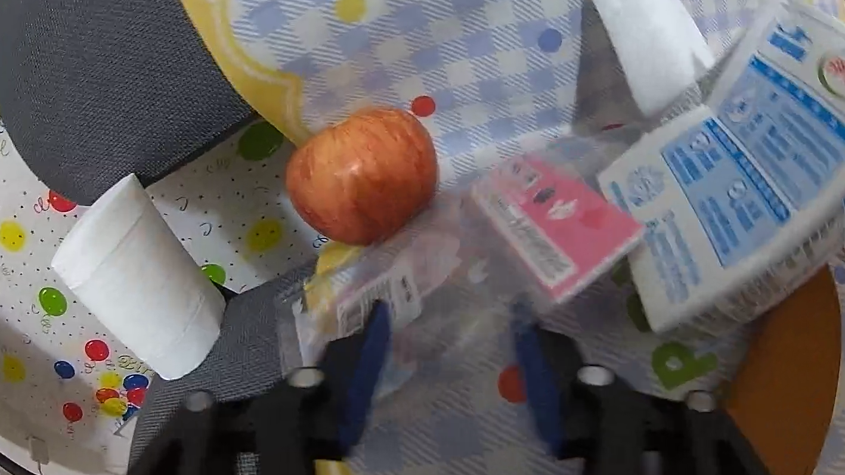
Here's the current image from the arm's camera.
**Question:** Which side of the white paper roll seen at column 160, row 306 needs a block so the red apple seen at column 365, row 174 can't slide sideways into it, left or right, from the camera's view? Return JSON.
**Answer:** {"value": "right"}

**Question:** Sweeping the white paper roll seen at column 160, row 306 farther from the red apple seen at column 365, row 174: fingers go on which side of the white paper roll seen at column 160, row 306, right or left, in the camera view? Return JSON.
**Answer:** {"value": "right"}

